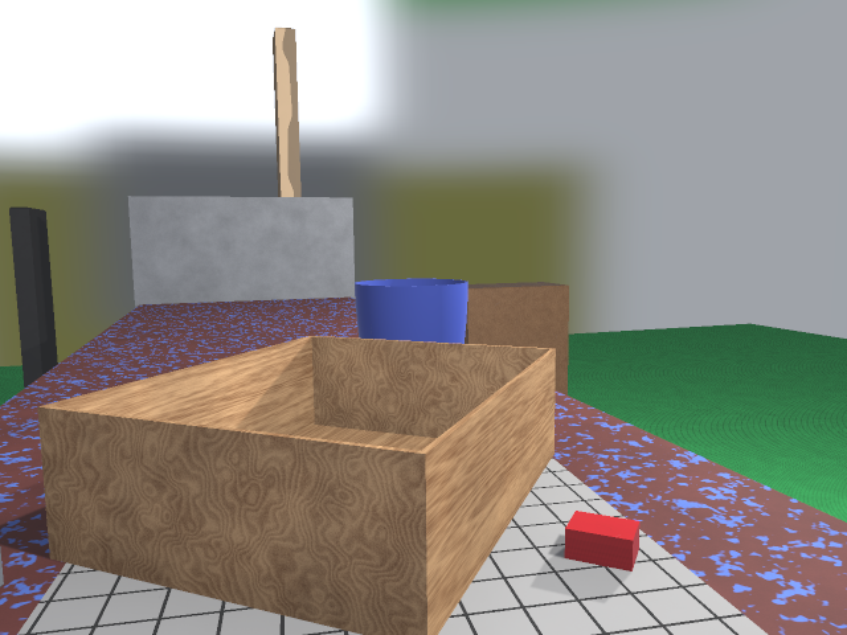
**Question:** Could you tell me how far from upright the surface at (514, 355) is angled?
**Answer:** 0 degrees.

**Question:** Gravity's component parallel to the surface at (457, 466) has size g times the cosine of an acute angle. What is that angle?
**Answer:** 0 degrees.

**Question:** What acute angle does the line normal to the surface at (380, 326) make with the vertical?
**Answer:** 86 degrees.

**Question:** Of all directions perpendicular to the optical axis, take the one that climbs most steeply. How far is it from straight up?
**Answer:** 7 degrees.

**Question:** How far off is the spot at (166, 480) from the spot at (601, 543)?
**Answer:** 20.9 cm.

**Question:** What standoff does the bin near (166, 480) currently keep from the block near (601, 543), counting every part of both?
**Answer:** 3.6 cm.

